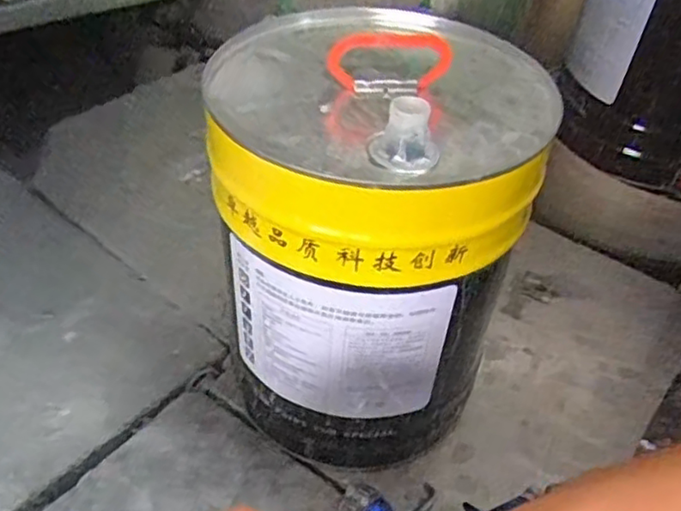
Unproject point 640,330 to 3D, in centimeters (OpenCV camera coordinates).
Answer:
(35.6, 8.9, 76.6)

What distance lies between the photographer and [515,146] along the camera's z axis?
1.454 feet

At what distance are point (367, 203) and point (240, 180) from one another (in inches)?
3.70

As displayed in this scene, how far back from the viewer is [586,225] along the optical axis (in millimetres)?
880

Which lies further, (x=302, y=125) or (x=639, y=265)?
(x=639, y=265)

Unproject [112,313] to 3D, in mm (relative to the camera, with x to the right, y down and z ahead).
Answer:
(-260, 67, 735)

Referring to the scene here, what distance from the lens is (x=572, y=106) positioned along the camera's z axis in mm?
813

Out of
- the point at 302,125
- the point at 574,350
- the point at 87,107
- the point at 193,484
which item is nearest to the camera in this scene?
the point at 302,125

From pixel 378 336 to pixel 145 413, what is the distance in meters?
0.30

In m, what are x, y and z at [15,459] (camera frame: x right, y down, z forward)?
(-0.304, 0.192, 0.597)

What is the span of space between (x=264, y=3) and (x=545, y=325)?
0.81m

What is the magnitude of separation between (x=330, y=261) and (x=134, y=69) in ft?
2.83

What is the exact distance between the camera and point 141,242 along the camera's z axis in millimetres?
825

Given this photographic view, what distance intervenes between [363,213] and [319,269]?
62 mm

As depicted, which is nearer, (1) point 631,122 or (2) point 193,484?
(2) point 193,484

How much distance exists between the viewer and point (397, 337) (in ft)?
1.61

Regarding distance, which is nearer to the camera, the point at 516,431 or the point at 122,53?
the point at 516,431

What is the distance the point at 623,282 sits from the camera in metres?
0.83

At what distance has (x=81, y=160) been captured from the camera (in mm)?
955

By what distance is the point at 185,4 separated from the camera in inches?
48.40

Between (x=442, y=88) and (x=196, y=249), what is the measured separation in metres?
0.43

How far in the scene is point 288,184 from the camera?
41.4 centimetres

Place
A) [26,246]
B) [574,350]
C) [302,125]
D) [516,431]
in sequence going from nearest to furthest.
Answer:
1. [302,125]
2. [516,431]
3. [574,350]
4. [26,246]
